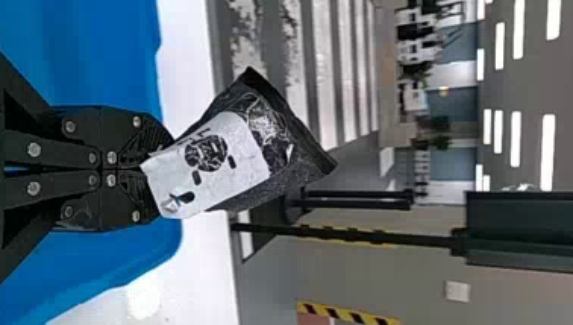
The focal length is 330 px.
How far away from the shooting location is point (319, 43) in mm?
3220

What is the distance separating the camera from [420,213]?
259.6cm

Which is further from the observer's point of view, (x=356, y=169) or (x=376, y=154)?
(x=376, y=154)

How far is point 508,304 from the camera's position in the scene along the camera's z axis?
198.9 centimetres

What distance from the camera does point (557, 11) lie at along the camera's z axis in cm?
494.8

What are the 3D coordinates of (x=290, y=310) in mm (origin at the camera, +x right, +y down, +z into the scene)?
(29, 1151, 2523)

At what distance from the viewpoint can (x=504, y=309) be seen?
6.573 ft

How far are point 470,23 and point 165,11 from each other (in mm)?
12965

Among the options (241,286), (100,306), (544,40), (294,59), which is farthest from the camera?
(544,40)

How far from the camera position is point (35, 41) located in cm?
27.7

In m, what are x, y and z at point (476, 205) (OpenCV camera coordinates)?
(0.809, 0.185, 1.402)

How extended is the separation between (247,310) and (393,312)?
104.8 cm

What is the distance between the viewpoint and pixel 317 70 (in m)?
3.187

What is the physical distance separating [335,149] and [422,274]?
71.29 inches

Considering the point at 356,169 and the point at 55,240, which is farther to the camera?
the point at 356,169

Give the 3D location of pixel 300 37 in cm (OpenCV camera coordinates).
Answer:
(12.1, -105.9, 279.3)

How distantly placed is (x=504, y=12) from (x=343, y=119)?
6660 millimetres

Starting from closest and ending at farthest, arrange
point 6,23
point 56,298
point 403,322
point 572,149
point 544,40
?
point 56,298, point 6,23, point 403,322, point 572,149, point 544,40

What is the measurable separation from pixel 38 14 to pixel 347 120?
409.1cm

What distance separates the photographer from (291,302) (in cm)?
254.3

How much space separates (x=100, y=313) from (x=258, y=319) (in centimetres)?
195.3

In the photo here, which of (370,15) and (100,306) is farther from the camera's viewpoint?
(370,15)

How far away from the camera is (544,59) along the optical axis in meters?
5.400
